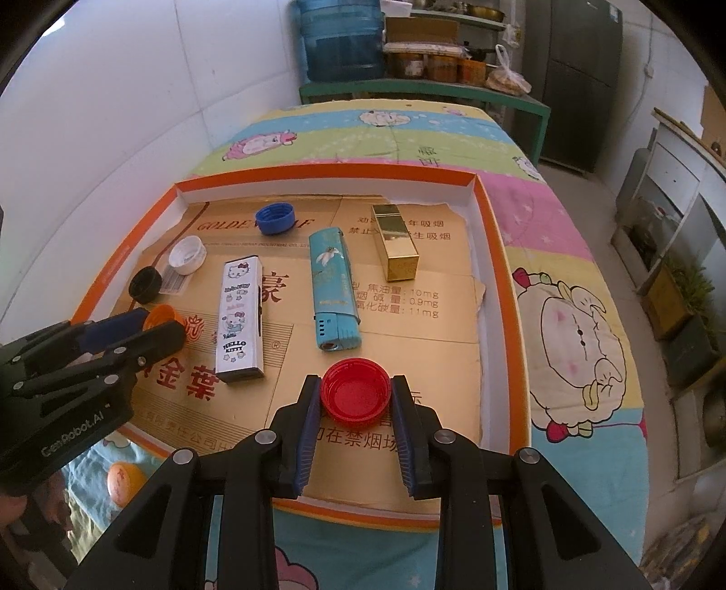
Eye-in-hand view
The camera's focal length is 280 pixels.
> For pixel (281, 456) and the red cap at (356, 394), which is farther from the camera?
red cap at (356, 394)
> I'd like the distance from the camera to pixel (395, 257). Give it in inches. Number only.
6.0
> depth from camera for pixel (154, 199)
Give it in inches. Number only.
11.4
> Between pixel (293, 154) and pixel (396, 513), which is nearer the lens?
pixel (396, 513)
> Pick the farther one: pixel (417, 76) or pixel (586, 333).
pixel (417, 76)
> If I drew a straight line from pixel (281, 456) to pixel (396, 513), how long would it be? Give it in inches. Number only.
2.4
